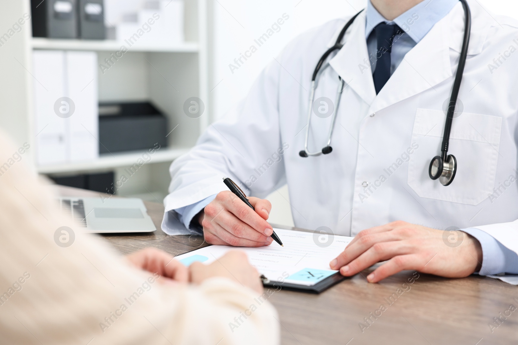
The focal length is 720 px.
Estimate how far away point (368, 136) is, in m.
1.306
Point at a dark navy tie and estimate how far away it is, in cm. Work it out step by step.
Pixel: (384, 52)
Opposite edges: (378, 93), (388, 24)
Size in the image = sqrt((388 - 378)**2 + (93 - 24)**2) = 70 px
Actual size ~ 13.0 cm
Distance from the camera = focal length * actual size / size in the image = 720 * 13.0 / 70 = 133.7 cm
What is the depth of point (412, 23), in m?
1.309
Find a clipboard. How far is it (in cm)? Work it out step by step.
Pixel: (286, 260)
Opposite edges: (176, 257), (339, 254)
Size in the image = sqrt((339 - 176)**2 + (257 - 254)**2) = 163 px
Actual size ~ 23.7 cm
Distance from the camera = focal length * actual size / size in the image = 720 * 23.7 / 163 = 104.7 cm
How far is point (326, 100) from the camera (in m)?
1.393
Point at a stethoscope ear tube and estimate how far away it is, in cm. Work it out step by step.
Pixel: (312, 94)
Opposite edges: (312, 155), (361, 10)
Size in the image = sqrt((361 - 312)**2 + (155 - 10)**2) = 153 px
Actual size ~ 29.5 cm
Distance from the camera = focal length * actual size / size in the image = 720 * 29.5 / 153 = 138.8 cm
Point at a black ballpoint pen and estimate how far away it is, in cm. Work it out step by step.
Pixel: (246, 201)
Opposite edges: (225, 177), (283, 246)
Size in the image = sqrt((283 - 225)**2 + (246 - 177)**2) = 90 px
Actual size ~ 14.4 cm
Distance from the camera = focal length * actual size / size in the image = 720 * 14.4 / 90 = 115.2 cm
